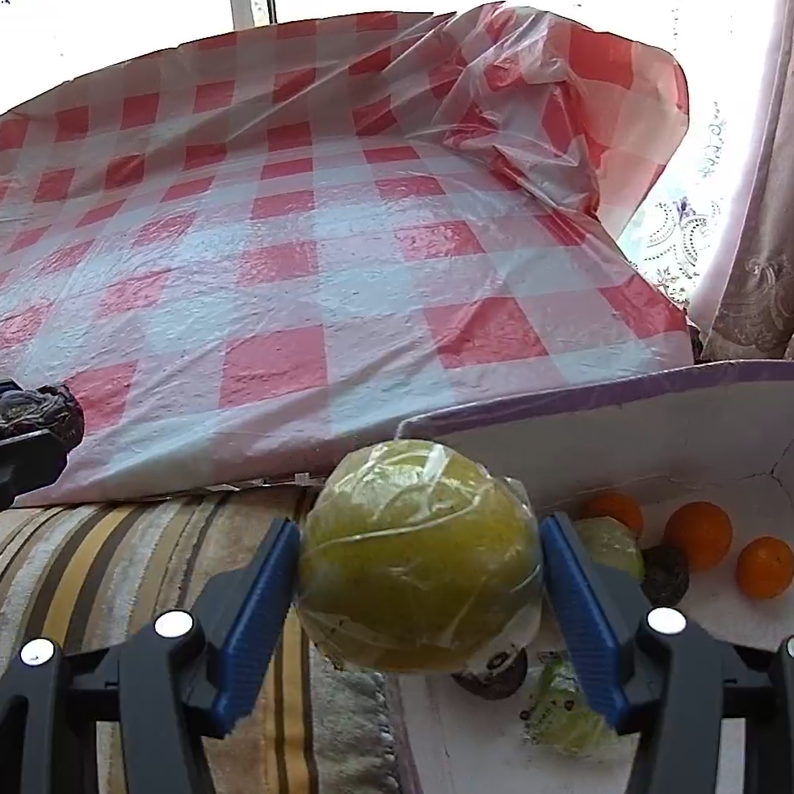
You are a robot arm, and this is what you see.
### Let me know the depth of the striped cushion at (x=304, y=777).
11.9 cm

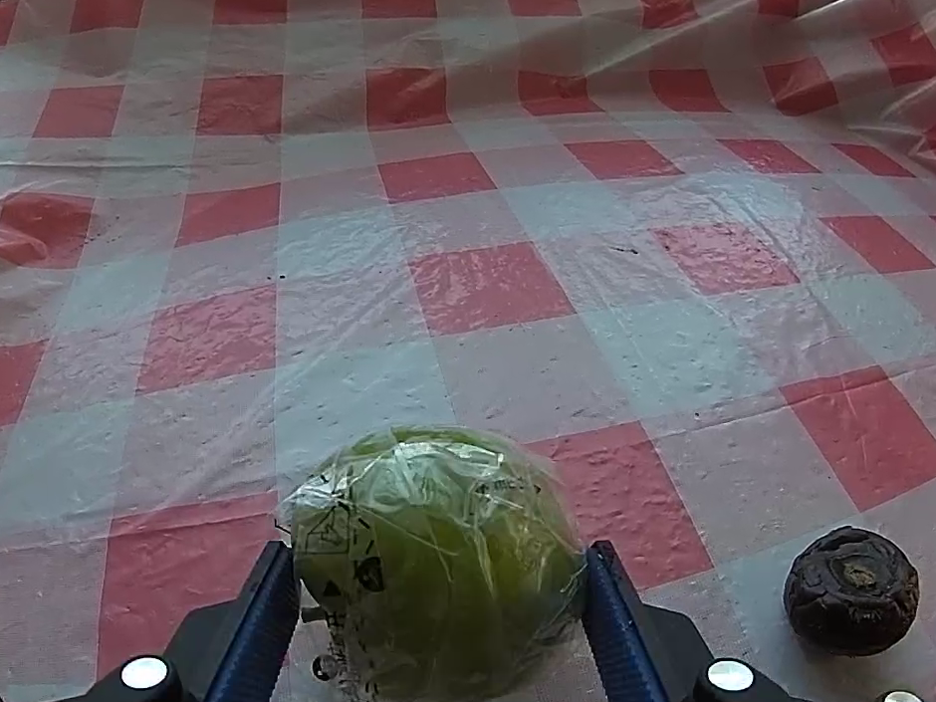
### Let me know the depth of the green fruit at (x=435, y=541).
9.8 cm

